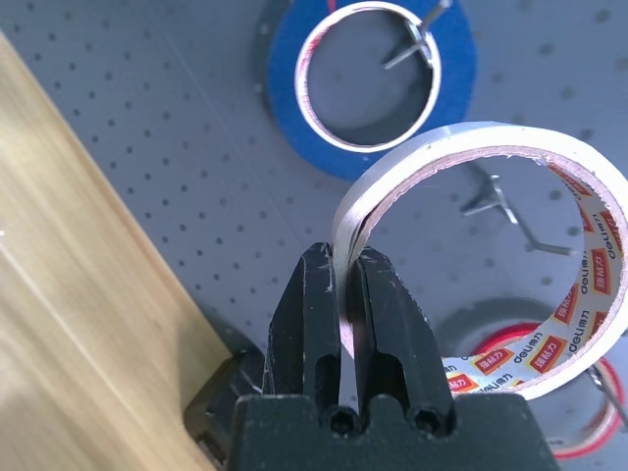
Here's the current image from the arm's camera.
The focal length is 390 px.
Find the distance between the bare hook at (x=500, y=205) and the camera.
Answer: about 23.3 centimeters
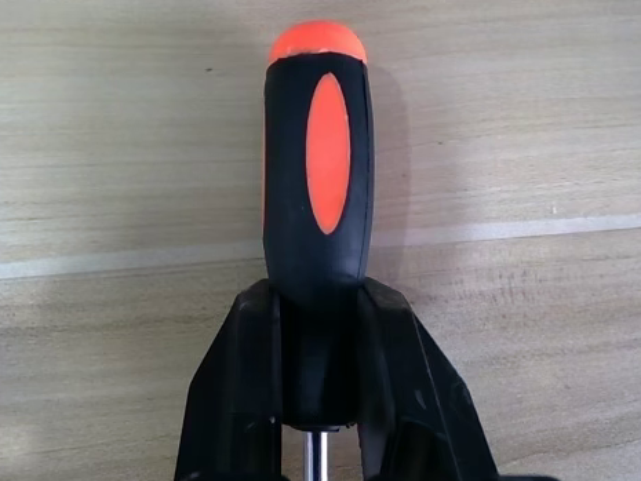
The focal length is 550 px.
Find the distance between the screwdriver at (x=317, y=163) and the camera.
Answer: about 10.6 centimeters
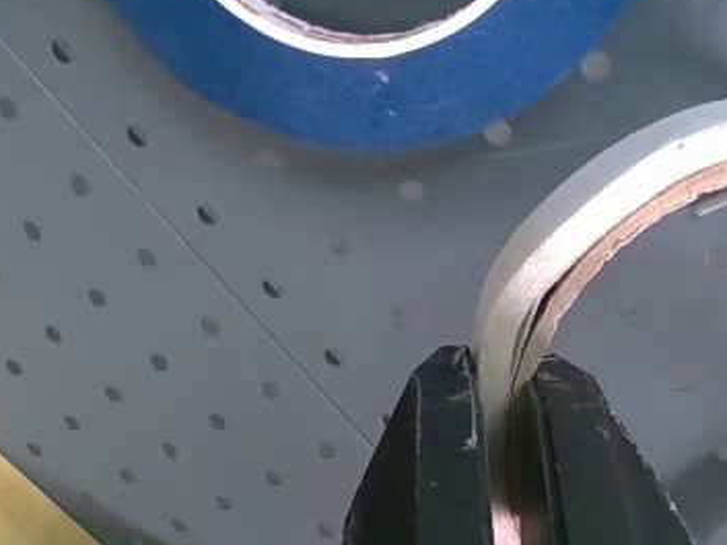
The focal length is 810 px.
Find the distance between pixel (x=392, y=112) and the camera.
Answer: about 16.8 centimeters
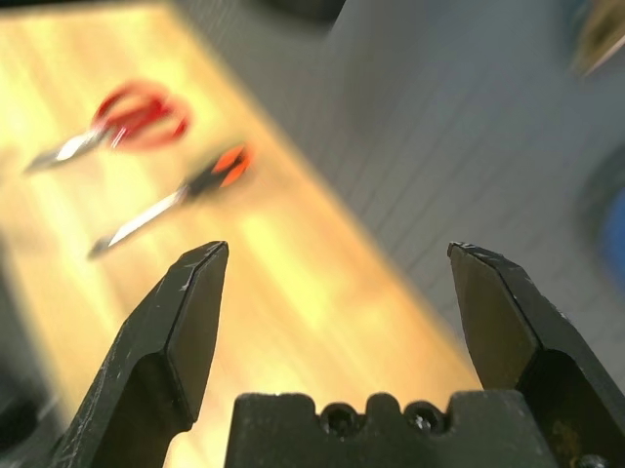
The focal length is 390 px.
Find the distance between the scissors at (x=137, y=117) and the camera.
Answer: about 42.3 centimeters
